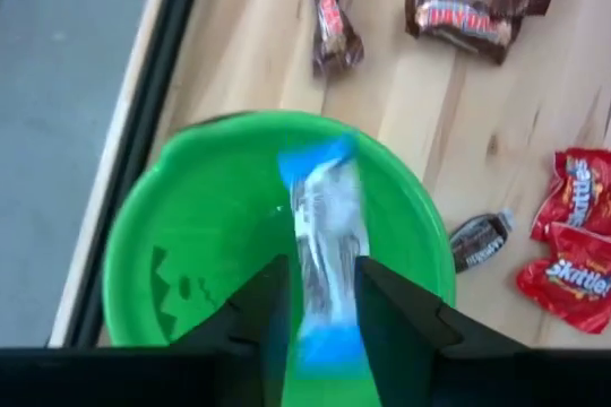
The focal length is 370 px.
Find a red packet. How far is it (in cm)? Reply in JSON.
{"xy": [577, 282], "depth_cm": 27.3}
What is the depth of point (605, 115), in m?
0.292
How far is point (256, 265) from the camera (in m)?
0.296
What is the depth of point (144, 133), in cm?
30.5
